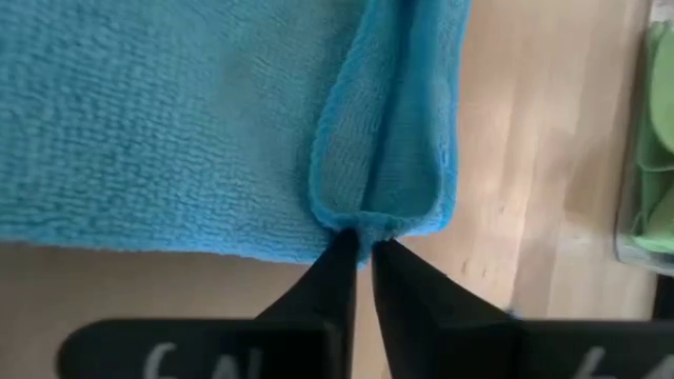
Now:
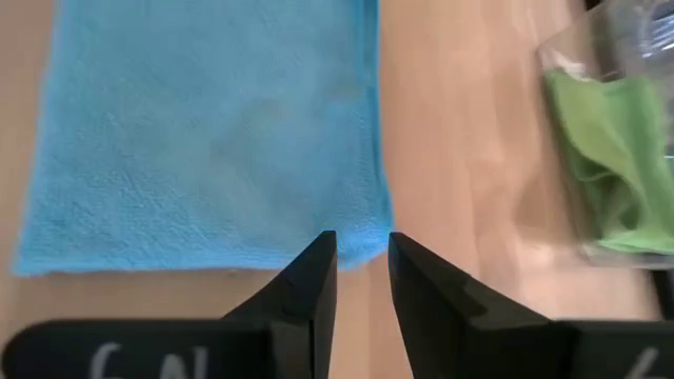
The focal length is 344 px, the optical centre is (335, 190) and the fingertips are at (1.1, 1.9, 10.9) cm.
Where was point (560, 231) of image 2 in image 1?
[602, 221]
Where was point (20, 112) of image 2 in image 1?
out of view
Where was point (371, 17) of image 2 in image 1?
out of view
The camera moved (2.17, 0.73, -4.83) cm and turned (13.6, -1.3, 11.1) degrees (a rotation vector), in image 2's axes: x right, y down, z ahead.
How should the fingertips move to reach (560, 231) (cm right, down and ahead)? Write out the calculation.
In image 1: (602, 221)
Lens distortion: small
With the camera's turn undone = (602, 221) rotated by (-13.6, 1.3, -11.1) degrees = (633, 251)
Disparity in x = 633 − 560 = 73 px
Pixels from centre = 633 − 335 = 298 px
Depth = (focal length × move right − pixels from centre × move ahead) / disparity = (344 × 2.17 − 298 × (-4.83)) / 73 = (746.48 − (-1439.34)) / 73 = 2185.82 / 73 = 29.9 cm
Right of the camera ≈ 19.8 cm
Down from the camera ≈ 3.6 cm
Offset = (right, down, depth) − fingertips = (19.8, 3.6, 29.9) − (1.1, 1.9, 10.9) = (18.7, 1.7, 19.0) cm
Would closing now pinch that exact spot? no
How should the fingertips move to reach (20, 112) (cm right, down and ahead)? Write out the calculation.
In image 1: out of view, so can't triangulate
Estimated depth ≈ 12.0 cm
Right of the camera = (x − centre x) × depth / focal length = (20 − 335) × 12.0 / 344 = -11.0 cm
Down from the camera = (y − centre y) × depth / focal length = (112 − 190) × 12.0 / 344 = -2.7 cm
Offset = (right, down, depth) − fingertips = (-11.0, -2.7, 12.0) − (1.1, 1.9, 10.9) = (-12.1, -4.6, 1.1) cm
Would closing now pinch that exact spot? no
